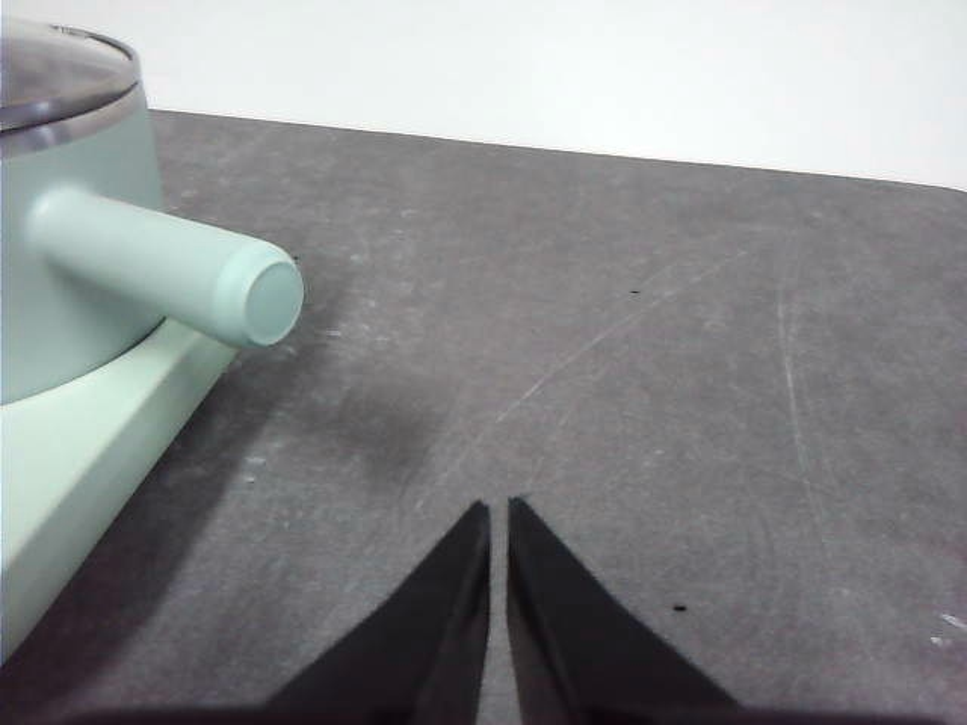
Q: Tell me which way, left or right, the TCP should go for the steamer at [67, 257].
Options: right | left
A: left
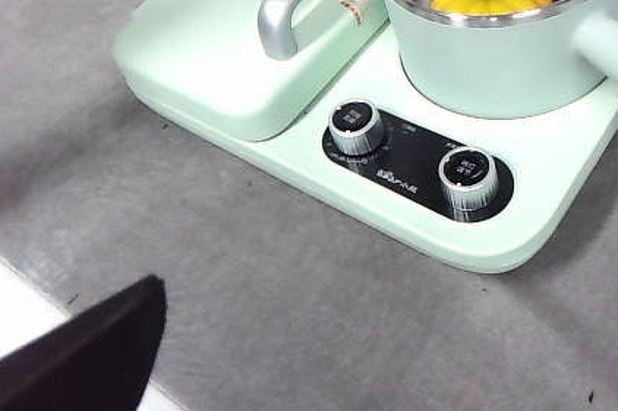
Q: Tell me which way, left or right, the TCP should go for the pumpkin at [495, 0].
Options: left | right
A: right
